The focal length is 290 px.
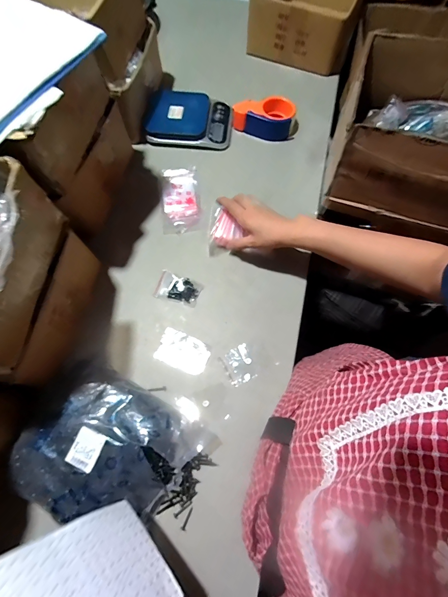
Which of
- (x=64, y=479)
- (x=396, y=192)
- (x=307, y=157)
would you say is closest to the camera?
(x=64, y=479)

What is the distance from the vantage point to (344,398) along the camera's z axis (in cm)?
28.7

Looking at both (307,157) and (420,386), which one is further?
(307,157)

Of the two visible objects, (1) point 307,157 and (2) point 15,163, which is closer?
(2) point 15,163

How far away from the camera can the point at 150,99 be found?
0.675 meters

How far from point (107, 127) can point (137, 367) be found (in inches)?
18.17

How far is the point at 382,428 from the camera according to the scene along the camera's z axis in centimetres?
22.5

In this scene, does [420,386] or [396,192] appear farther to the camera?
[396,192]

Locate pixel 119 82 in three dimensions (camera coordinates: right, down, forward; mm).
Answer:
(-216, -450, 596)

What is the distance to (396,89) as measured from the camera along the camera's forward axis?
713 mm

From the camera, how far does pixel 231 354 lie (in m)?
0.513

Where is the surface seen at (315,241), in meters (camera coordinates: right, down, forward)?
(0.151, -0.094, 0.473)

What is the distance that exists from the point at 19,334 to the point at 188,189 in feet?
1.394

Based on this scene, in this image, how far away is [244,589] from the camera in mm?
405

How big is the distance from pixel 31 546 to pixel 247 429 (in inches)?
11.69

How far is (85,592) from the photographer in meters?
0.268

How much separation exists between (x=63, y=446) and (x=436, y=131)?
87.4cm

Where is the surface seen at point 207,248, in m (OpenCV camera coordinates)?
(-0.033, -0.102, 0.582)

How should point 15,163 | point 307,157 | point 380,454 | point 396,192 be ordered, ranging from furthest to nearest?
point 307,157 → point 396,192 → point 15,163 → point 380,454

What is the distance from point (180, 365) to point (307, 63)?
2.861 ft

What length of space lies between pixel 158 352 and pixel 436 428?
417mm

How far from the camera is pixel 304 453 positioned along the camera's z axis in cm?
28.8

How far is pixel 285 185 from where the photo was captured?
0.709 metres
